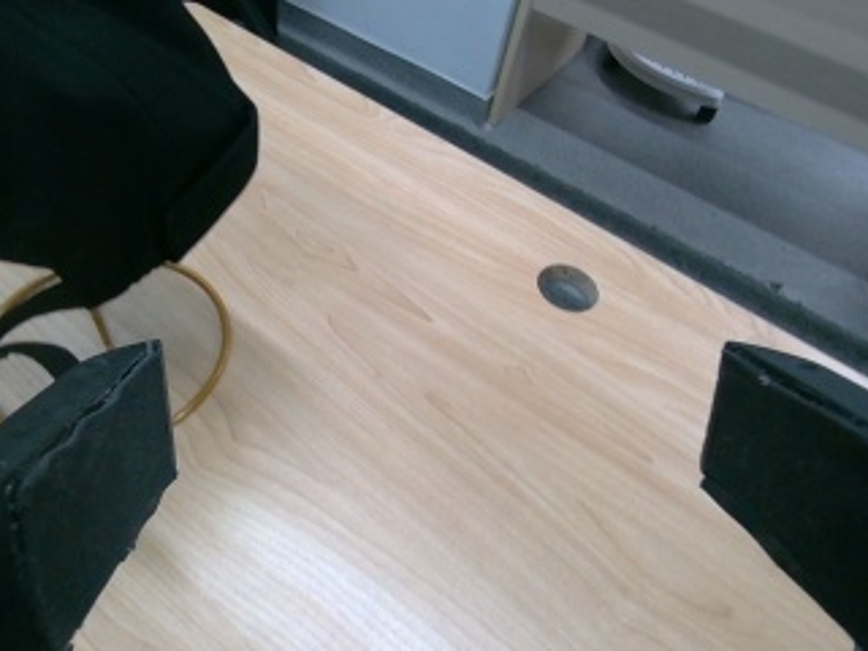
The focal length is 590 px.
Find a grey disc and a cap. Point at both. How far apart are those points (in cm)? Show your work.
Grey disc: at (565, 286), depth ≈ 47.7 cm
Cap: at (17, 134), depth ≈ 19.3 cm
Gap across the image ≈ 26.8 cm
Depth gap = 47.7 − 19.3 = 28.4 cm
Total distance = √(gap across the image² + depth gap²) = √(26.8² + 28.4²) = 39.0 cm
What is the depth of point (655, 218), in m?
1.482
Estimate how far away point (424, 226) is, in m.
0.498
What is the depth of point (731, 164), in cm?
166.7
